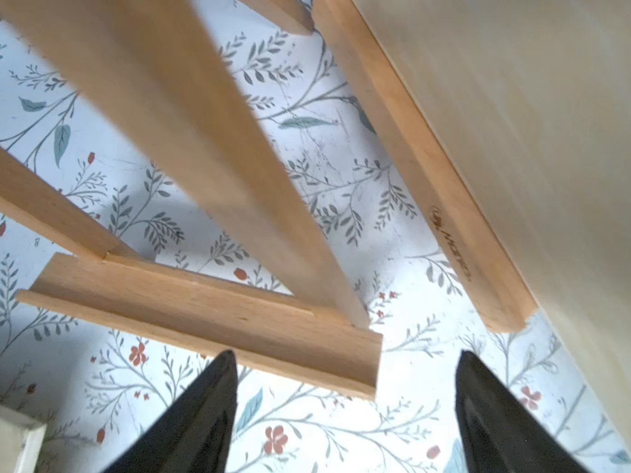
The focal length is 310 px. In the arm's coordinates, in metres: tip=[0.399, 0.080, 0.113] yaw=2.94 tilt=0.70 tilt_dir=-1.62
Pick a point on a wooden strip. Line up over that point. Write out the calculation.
Wooden strip: pixel (485, 269)
Spot straight below the gripper: (366, 337)
Gap right in the picture ≈ 0.054 m
Gap up in the picture ≈ 0.029 m
Picture right, in the arm's axes = (cos(yaw), sin(yaw)) = (cos(2.94), sin(2.94)) = (-0.980, 0.200)
Picture up, in the arm's axes = (-sin(yaw), cos(yaw)) = (-0.200, -0.980)
Move = gap right * picture right + gap up * picture up = 0.054 * (-0.980, 0.200) + 0.029 * (-0.200, -0.980) = (-0.059, -0.018) m
Goal = tip + move = (0.399, 0.080) + (-0.059, -0.018) = (0.340, 0.062) m
Length of the move = sqrt((-0.059)^2 + (-0.018)^2) = 0.062 m
Lined up before the move (within 0.02 m)? 0.062 >= 0.02, so no
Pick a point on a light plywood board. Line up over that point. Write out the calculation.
Light plywood board: pixel (595, 55)
Spot straight below the gripper: (366, 337)
Gap right in the picture ≈ 0.062 m
Gap up in the picture ≈ 0.075 m
Picture right, in the arm's axes = (cos(yaw), sin(yaw)) = (cos(2.94), sin(2.94)) = (-0.980, 0.200)
Picture up, in the arm's axes = (-sin(yaw), cos(yaw)) = (-0.200, -0.980)
Move = gap right * picture right + gap up * picture up = 0.062 * (-0.980, 0.200) + 0.075 * (-0.200, -0.980) = (-0.076, -0.061) m
Goal = tip + move = (0.399, 0.080) + (-0.076, -0.061) = (0.323, 0.019) m
Length of the move = sqrt((-0.076)^2 + (-0.061)^2) = 0.097 m
Lined up before the move (within 0.02 m)? 0.097 >= 0.02, so no
